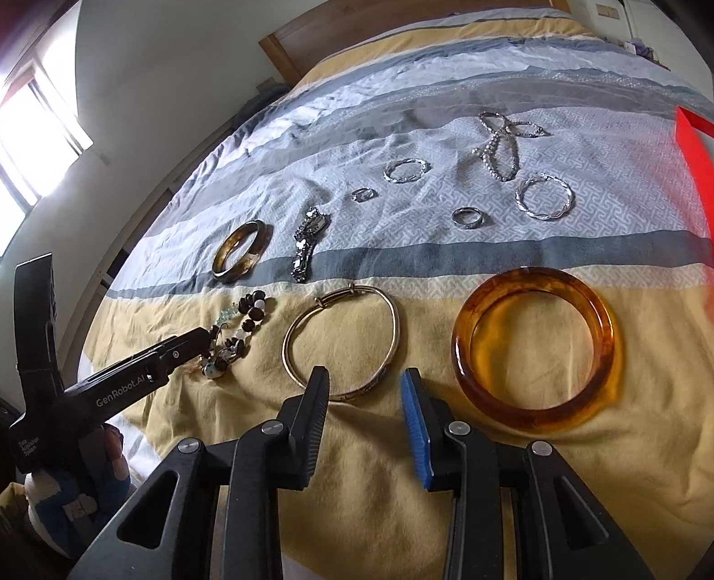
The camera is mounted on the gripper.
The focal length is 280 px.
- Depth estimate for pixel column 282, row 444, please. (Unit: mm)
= 67
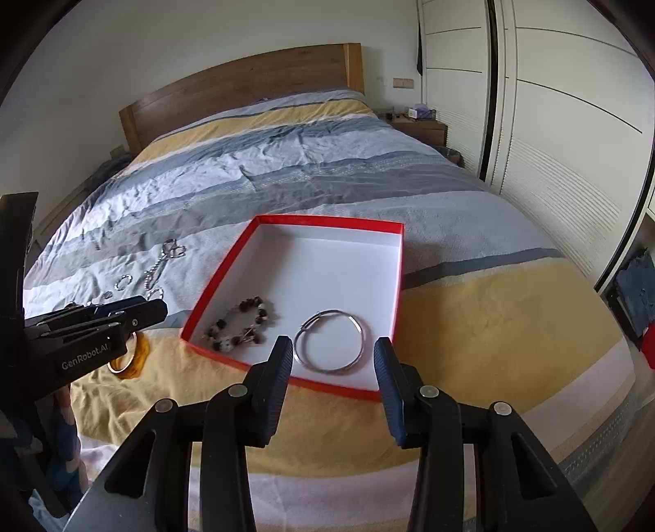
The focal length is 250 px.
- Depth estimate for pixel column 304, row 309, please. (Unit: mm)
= 275
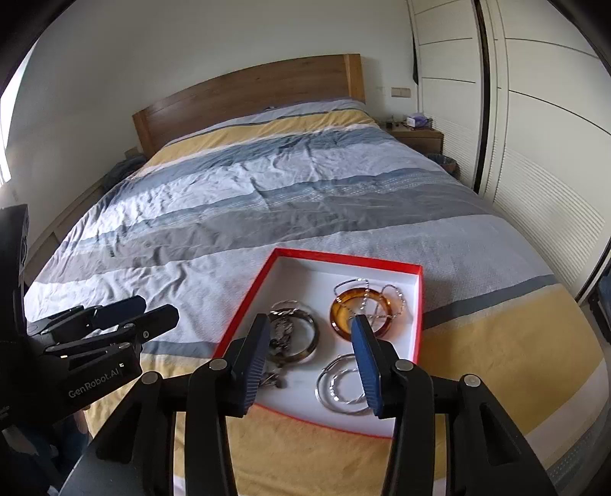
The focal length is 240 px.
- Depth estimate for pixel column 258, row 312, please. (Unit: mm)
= 299
